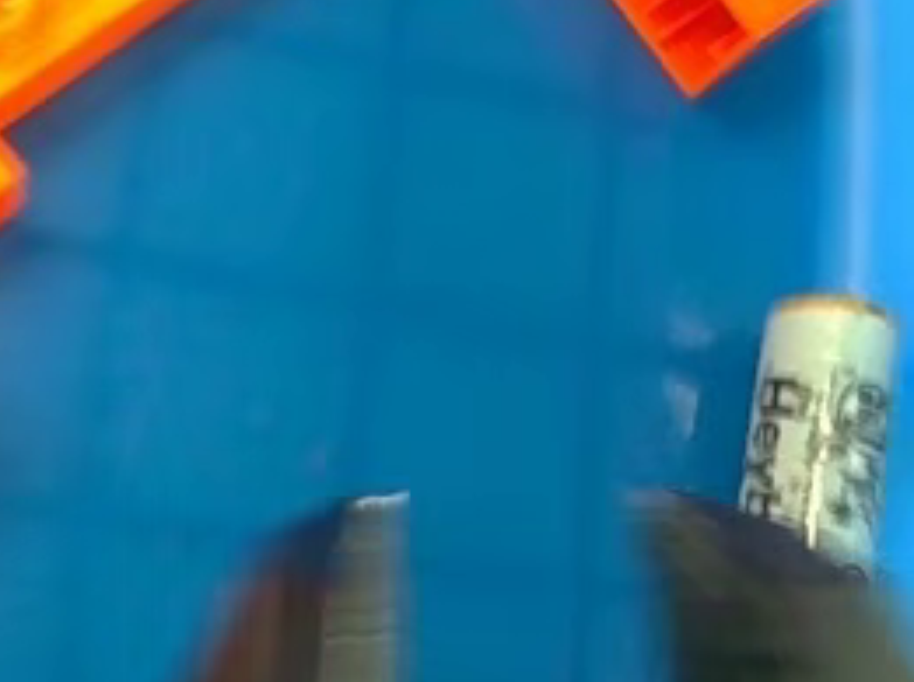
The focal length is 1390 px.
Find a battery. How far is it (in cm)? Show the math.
Position in the image: (810, 477)
Edge pixels: (751, 423), (886, 438)
Span in the image = √((886 - 751)² + (438 - 423)²) = 136 px
Actual span ≈ 1.3 cm
Depth = focal length × actual span / span in the image = 1390 × 1.3 / 136 = 13.3 cm
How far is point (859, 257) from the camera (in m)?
0.150
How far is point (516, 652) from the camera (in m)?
0.131
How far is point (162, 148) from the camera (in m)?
0.136
